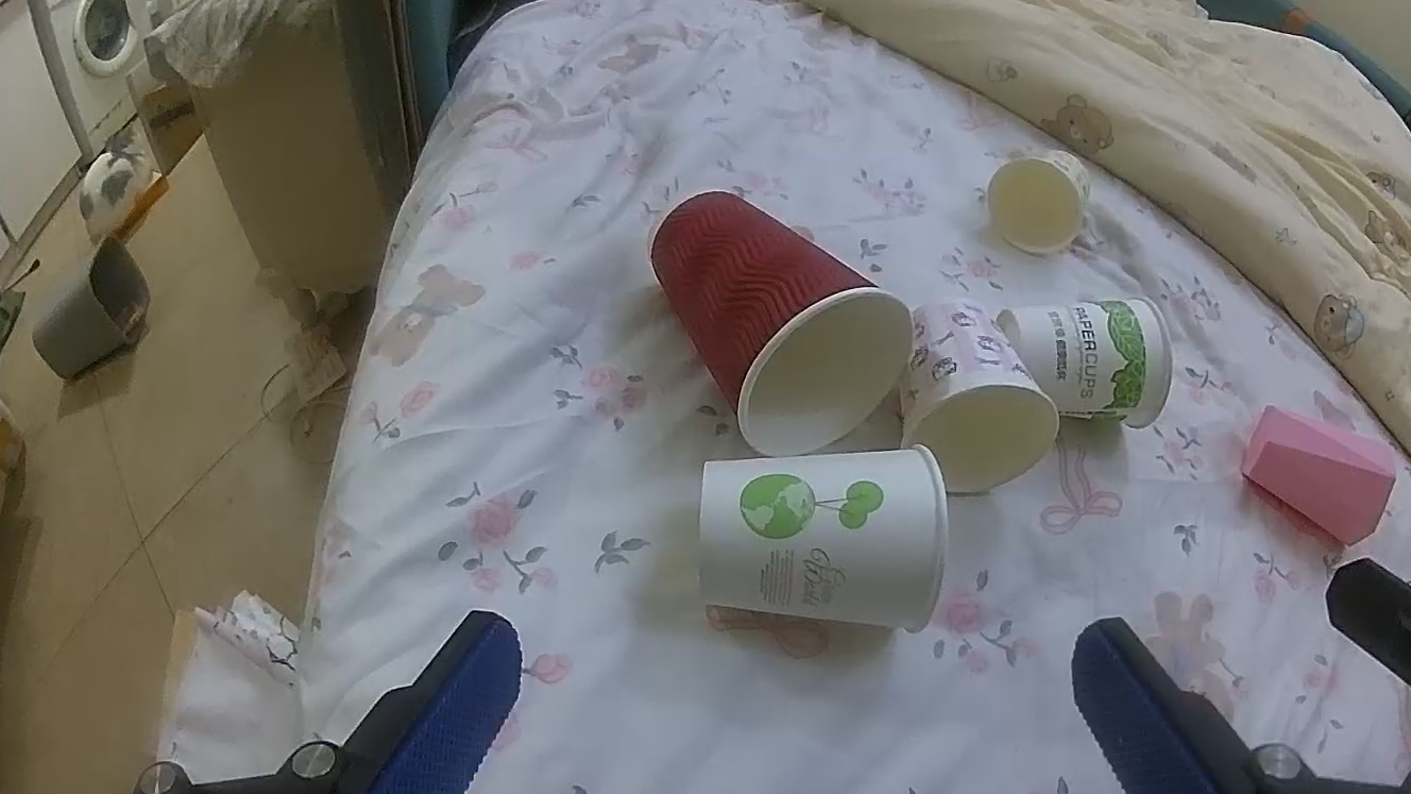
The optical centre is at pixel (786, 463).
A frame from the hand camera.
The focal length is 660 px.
- With axes x right, y down, z forward, give the vector in centimeters that goes from the camera to the red ribbed cup.
= (0.2, -3.4, 24.7)
